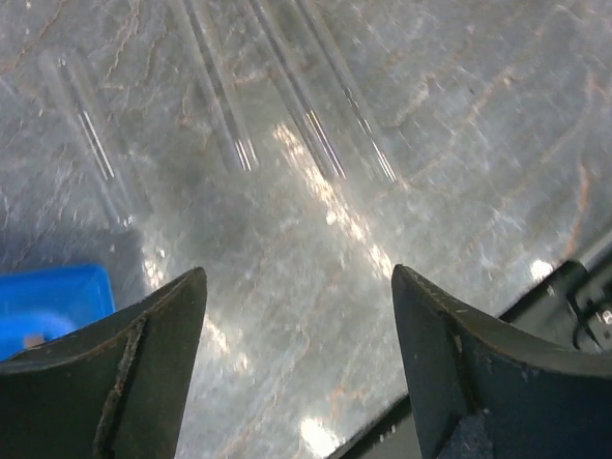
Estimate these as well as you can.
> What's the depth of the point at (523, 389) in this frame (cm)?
Approximately 6.1cm
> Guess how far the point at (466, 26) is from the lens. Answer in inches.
Approximately 10.5in
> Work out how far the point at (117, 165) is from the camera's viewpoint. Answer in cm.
Approximately 23.1cm
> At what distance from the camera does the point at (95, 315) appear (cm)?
Approximately 20.7cm
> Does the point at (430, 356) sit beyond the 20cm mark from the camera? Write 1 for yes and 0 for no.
0
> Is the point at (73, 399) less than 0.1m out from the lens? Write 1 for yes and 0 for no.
1
